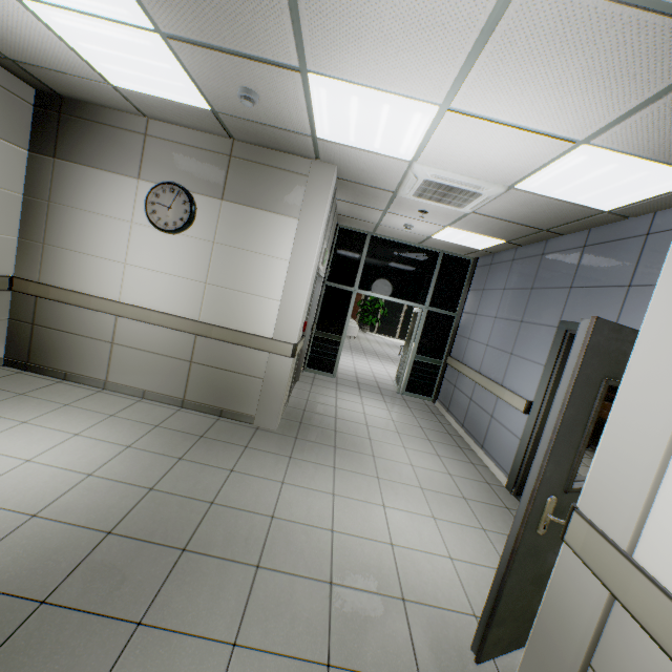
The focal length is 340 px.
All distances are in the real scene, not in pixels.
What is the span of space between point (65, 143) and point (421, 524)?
564 centimetres

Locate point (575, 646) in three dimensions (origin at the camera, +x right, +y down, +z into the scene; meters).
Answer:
(1.05, 1.36, 1.47)

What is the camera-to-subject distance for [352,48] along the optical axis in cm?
199

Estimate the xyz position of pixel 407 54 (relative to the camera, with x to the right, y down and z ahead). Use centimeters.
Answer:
(41, -161, 192)

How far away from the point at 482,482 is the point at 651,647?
319 cm

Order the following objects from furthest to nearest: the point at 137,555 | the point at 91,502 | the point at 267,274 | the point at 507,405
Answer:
the point at 507,405
the point at 267,274
the point at 91,502
the point at 137,555

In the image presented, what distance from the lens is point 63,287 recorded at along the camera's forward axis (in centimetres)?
411

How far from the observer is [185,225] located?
3.91 meters

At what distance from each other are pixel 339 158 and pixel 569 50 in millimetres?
2340

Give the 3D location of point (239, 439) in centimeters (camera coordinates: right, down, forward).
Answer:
(-110, 118, 384)

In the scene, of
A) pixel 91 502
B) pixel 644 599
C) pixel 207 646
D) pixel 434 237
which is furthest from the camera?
pixel 434 237

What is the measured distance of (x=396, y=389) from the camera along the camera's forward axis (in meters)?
7.85

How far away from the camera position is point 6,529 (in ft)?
6.77

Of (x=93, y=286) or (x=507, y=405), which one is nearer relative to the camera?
(x=93, y=286)

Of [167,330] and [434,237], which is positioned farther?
[434,237]

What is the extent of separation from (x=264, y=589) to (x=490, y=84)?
11.0 feet

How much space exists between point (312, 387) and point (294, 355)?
2431 mm

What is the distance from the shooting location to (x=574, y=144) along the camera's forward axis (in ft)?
7.81

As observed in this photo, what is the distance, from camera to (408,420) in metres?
5.94

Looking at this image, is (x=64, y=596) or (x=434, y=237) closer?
(x=64, y=596)

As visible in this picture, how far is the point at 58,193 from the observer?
3969mm

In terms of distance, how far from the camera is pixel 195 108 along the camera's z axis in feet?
10.8

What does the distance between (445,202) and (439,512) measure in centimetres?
345
